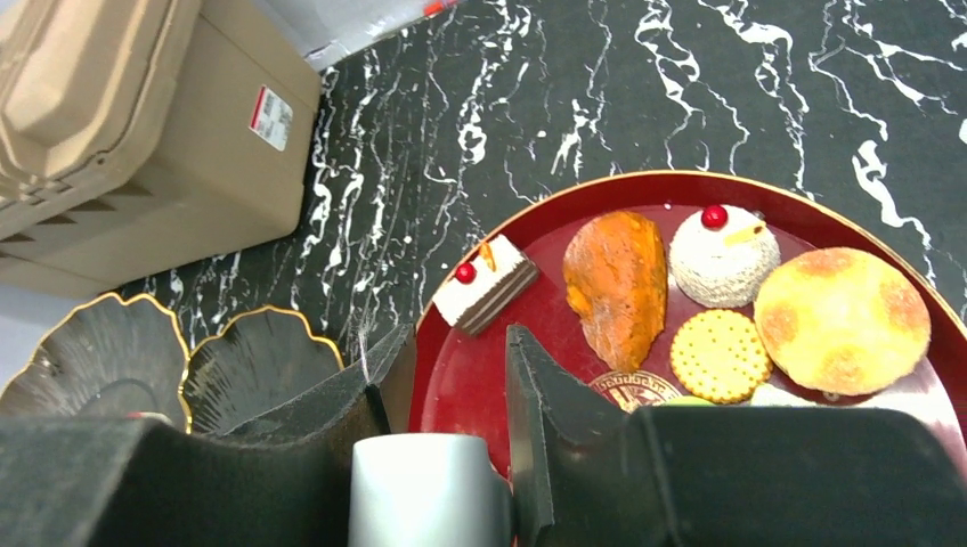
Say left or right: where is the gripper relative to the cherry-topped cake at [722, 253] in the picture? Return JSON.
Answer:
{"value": "left"}
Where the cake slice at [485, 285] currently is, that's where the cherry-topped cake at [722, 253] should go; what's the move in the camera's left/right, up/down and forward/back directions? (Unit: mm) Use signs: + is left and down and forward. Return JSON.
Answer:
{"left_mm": 121, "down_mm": 17, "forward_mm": 58}
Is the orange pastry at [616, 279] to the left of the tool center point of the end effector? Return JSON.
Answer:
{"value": false}
